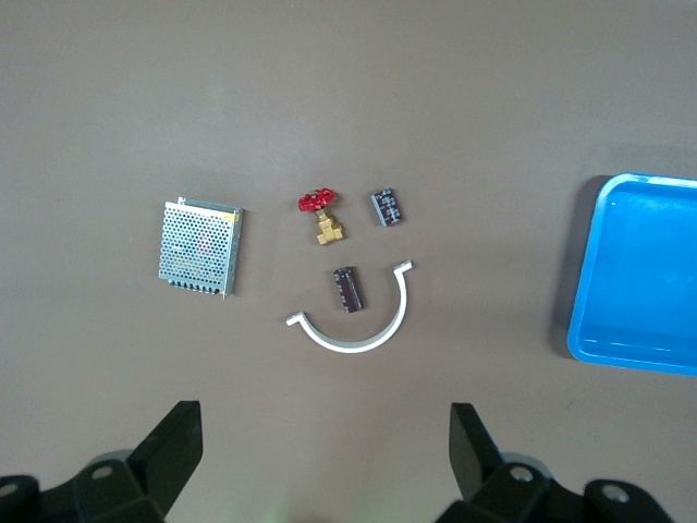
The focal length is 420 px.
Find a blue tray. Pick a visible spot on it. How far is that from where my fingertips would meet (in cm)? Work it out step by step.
Where the fingertips would meet: pixel (325, 425), depth: about 16.4 cm
Blue tray: pixel (635, 307), depth: about 60.3 cm
Ahead = object depth - fingertip depth = 60.3 - 16.4 = 43.9 cm
Right of the fingertips: about 41.9 cm
Down from the fingertips: about -0.2 cm
Distance = sqrt(ahead^2 + right^2 + down^2) = sqrt(43.9^2 + 41.9^2 + (-0.2)^2) = 60.7 cm
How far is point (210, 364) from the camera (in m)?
0.660
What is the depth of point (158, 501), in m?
0.122
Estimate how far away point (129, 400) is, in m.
0.679
